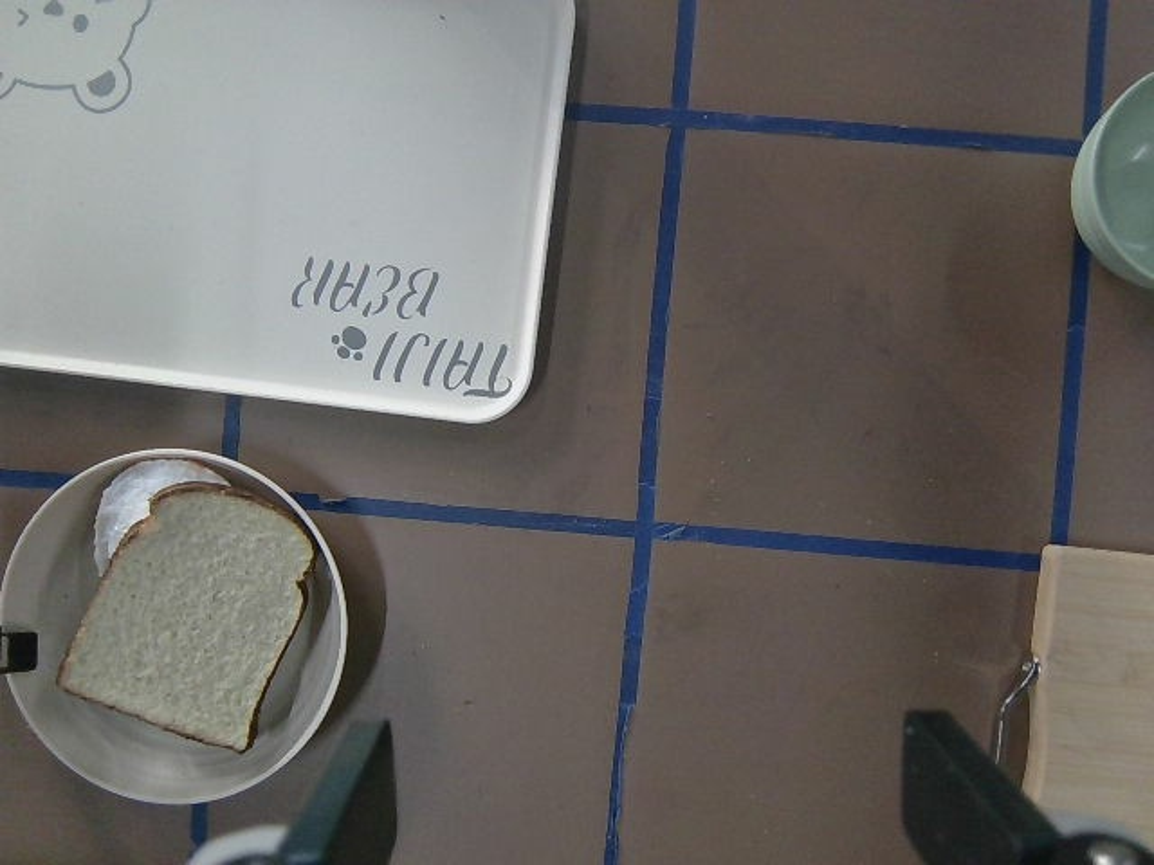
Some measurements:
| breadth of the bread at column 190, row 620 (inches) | 4.1 |
